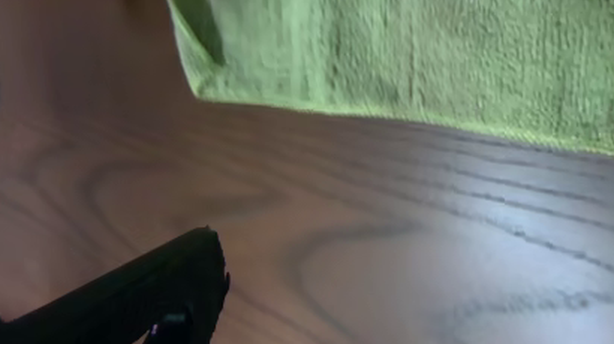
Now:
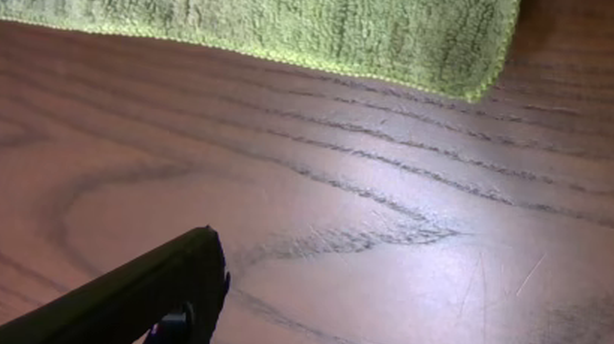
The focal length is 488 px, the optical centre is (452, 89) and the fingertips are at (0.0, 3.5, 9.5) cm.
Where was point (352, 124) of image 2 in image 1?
[566, 191]
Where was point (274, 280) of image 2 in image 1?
[489, 331]
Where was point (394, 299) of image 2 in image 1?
out of view
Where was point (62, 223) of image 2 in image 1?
[298, 272]
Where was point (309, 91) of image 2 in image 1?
[523, 161]
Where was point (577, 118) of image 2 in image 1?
out of view
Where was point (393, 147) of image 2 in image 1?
[608, 213]
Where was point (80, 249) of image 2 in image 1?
[314, 295]
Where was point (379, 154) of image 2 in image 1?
[595, 220]
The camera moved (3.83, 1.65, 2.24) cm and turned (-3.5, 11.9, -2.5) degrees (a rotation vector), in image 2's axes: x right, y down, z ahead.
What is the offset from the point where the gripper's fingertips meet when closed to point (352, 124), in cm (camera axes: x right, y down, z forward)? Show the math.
Same point in image 1: (566, 191)
Lens distortion: small
With the camera's turn undone = (566, 191) rotated by (3.5, -11.9, 2.5) degrees = (458, 161)
Disparity in x = 458 − 352 = 106 px
Pixels from centre = 458 − 452 = 6 px
Depth = (focal length × move right − pixels from centre × move ahead) / disparity = (488 × 3.83 − 6 × 2.24) / 106 = (1869.04 − 13.44) / 106 = 1855.6 / 106 = 17.5 cm
Right of the camera = (x − centre x) × depth / focal length = (352 − 452) × 17.5 / 488 = -3.6 cm
Down from the camera = (y − centre y) × depth / focal length = (124 − 89) × 17.5 / 488 = 1.3 cm
From the fingertips = (right, down, depth) − fingertips = (-3.6, 1.3, 17.5) − (0.0, 3.5, 9.5) = (-3.6, -2.2, 8.0) cm
Between the fingers? no
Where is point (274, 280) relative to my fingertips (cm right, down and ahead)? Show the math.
Same point in image 1: (489, 331)
Lens distortion: small
With the camera's turn undone = (489, 331) rotated by (3.5, -11.9, 2.5) degrees = (378, 296)
Disparity in x = 378 − 274 = 104 px
Pixels from centre = 378 − 452 = -74 px
Depth = (focal length × move right − pixels from centre × move ahead) / disparity = (488 × 3.83 − (-74) × 2.24) / 104 = (1869.04 − (-165.76)) / 104 = 2034.8 / 104 = 19.6 cm
Right of the camera = (x − centre x) × depth / focal length = (274 − 452) × 19.6 / 488 = -7.1 cm
Down from the camera = (y − centre y) × depth / focal length = (280 − 89) × 19.6 / 488 = 7.7 cm
From the fingertips = (right, down, depth) − fingertips = (-7.1, 7.7, 19.6) − (0.0, 3.5, 9.5) = (-7.1, 4.2, 10.1) cm
Between the fingers? no
